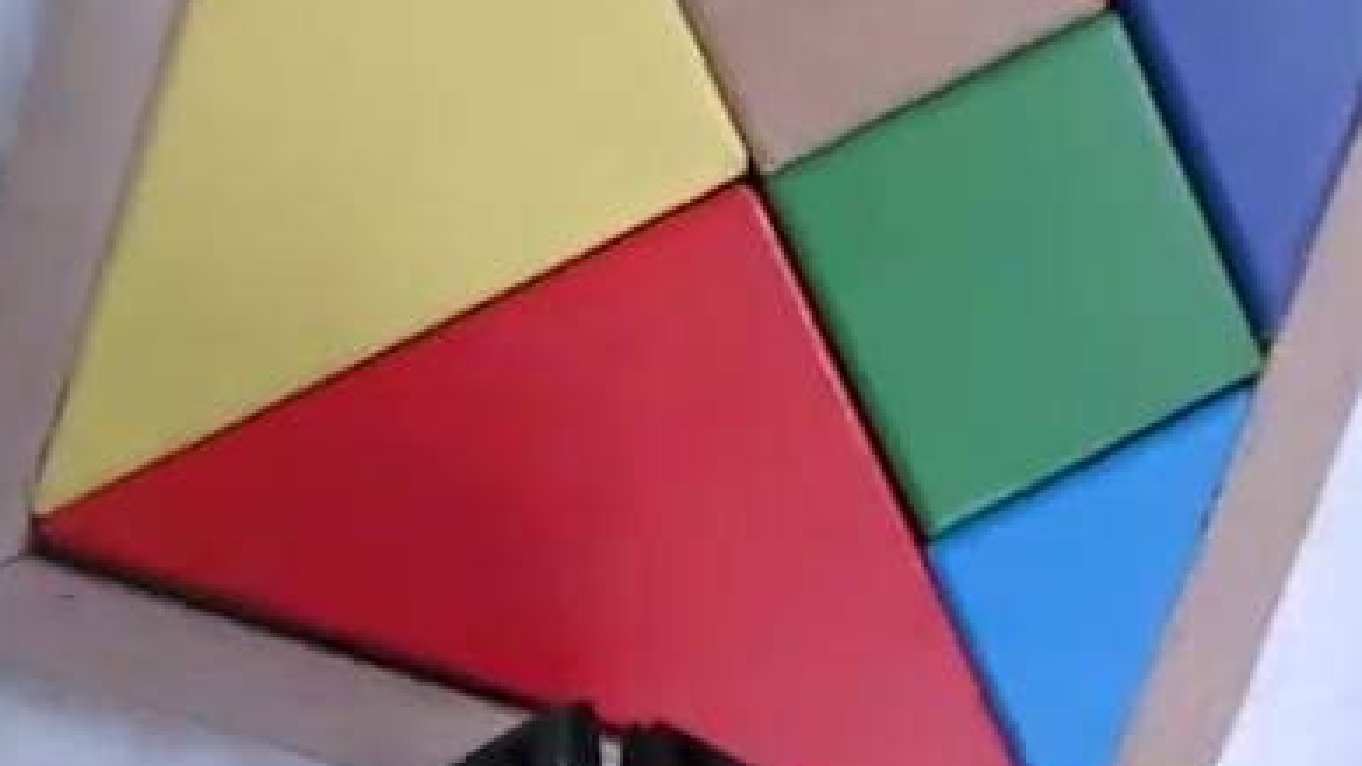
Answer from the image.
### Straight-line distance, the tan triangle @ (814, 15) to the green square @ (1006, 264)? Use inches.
That's roughly 1.1 inches.

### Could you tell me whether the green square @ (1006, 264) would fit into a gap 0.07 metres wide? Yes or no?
yes

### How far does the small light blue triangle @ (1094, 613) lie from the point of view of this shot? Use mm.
Its depth is about 153 millimetres.

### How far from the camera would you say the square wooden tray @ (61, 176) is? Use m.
It's about 0.144 metres away.

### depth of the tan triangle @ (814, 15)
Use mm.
About 147 millimetres.

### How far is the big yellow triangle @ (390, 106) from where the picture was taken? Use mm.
It's 145 millimetres away.

